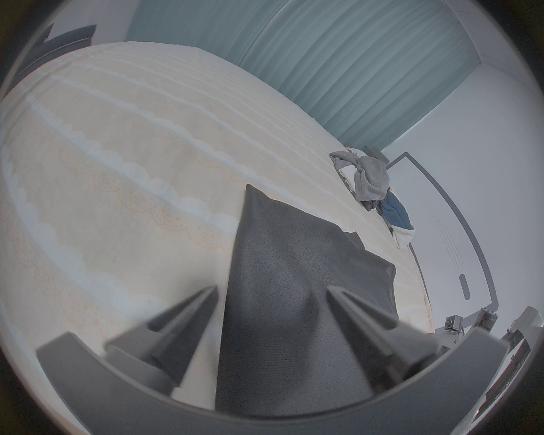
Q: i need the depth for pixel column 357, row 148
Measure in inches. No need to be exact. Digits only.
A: 57
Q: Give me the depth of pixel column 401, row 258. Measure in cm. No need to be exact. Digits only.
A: 49
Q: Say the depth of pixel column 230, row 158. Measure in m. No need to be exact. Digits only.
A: 0.16
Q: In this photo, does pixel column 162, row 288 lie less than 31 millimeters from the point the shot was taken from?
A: No
